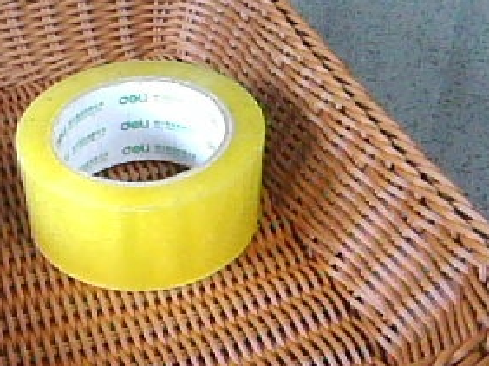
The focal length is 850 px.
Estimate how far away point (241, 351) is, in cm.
34.3
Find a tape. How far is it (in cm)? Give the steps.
Position in the image: (167, 231)
Opposite edges: (21, 176), (260, 176)
Span in the image = 260 - 21 = 239 px
Real span: about 10.2 cm
Depth = focal length * real span / span in the image = 850 * 10.2 / 239 = 36.3 cm
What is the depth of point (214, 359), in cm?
34.3
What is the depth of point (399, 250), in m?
0.337
